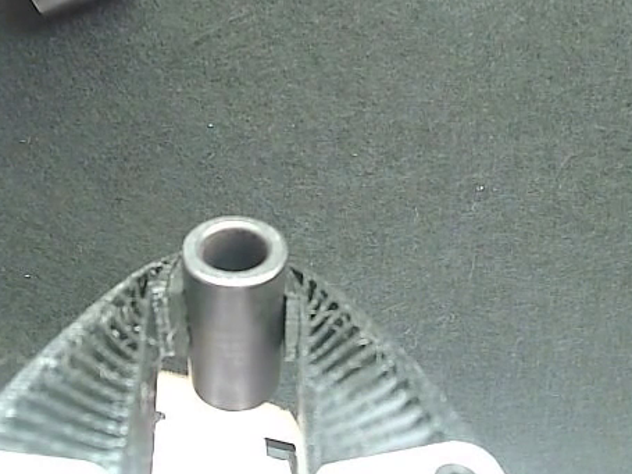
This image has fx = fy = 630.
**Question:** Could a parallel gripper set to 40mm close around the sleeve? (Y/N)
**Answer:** Y.

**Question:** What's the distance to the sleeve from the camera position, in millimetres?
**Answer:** ~120mm.

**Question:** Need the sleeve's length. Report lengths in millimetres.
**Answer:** ~41mm.

